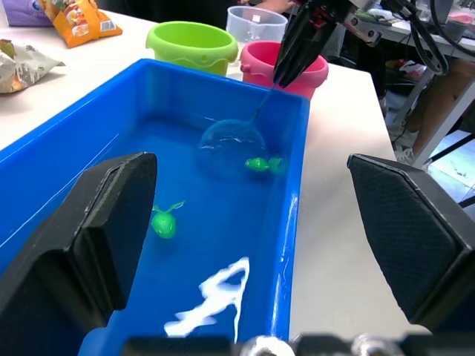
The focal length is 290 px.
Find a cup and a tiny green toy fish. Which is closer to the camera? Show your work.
Cup: pixel (211, 41), depth ≈ 42.7 cm
Tiny green toy fish: pixel (164, 222), depth ≈ 22.0 cm
Compare the depths: 22.0 < 42.7
Closer to the camera: tiny green toy fish
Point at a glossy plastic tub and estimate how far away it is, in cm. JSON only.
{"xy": [157, 107], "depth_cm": 34.7}
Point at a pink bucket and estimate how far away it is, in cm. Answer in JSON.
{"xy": [314, 78], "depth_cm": 31.1}
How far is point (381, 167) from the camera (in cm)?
7.9
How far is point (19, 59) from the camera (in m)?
0.383
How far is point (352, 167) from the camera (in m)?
0.097
